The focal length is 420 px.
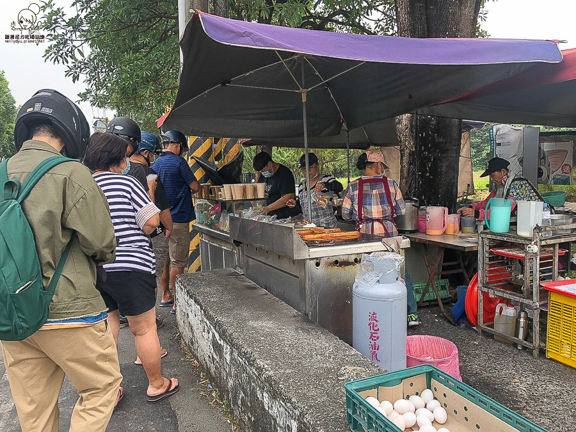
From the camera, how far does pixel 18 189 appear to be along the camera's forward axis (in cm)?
179

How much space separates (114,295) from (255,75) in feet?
8.02

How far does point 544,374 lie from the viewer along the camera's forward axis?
315cm

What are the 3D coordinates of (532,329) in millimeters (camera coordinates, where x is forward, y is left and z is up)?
(3615, -2105, -977)

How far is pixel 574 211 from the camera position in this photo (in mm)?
4508

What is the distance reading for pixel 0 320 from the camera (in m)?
1.69

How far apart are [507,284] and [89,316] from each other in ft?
12.0

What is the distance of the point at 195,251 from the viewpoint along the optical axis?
22.3ft

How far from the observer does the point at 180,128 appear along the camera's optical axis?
5.02 meters

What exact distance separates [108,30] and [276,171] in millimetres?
4544

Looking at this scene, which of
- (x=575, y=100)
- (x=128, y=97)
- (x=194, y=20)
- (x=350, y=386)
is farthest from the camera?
(x=128, y=97)

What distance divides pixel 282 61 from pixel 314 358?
8.17 ft

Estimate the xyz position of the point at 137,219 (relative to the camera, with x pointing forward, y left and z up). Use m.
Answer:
(2.72, 0.97, -0.02)

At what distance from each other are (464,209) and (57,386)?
14.6 feet

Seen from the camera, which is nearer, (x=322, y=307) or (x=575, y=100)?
(x=322, y=307)

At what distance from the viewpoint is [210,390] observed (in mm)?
3279

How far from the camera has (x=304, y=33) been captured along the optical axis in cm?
260

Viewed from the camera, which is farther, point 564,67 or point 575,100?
point 575,100

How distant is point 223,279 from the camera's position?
4152mm

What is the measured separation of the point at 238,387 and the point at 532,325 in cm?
254

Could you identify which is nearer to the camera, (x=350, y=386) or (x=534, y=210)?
(x=350, y=386)

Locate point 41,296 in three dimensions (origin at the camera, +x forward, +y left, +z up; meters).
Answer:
(1.76, 1.03, -0.34)

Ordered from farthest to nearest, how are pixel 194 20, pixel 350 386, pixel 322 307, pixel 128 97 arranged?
1. pixel 128 97
2. pixel 322 307
3. pixel 194 20
4. pixel 350 386
